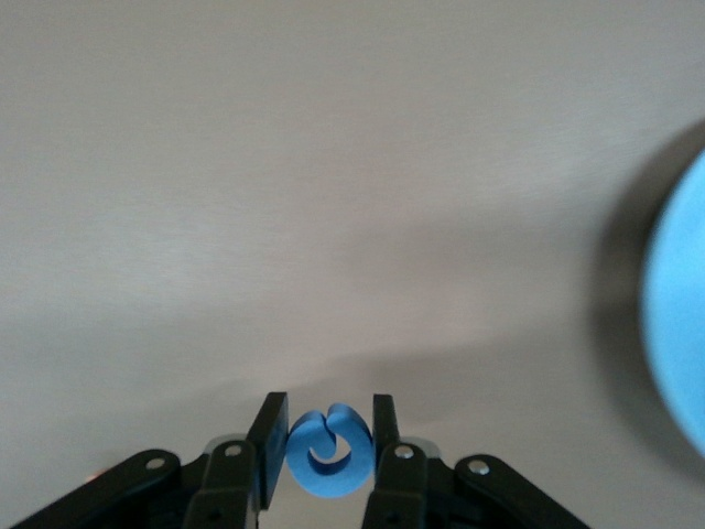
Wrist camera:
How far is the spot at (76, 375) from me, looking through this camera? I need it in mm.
Depth: 219 millimeters.
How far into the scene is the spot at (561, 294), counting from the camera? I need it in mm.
Approximately 209 millimeters.
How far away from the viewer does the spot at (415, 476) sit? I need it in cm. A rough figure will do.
11 centimeters from the camera.
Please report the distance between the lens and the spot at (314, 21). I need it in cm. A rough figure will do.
20 centimeters, roughly.
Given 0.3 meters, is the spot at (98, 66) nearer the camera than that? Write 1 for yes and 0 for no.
1
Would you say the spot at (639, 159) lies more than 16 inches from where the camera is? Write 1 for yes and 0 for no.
0
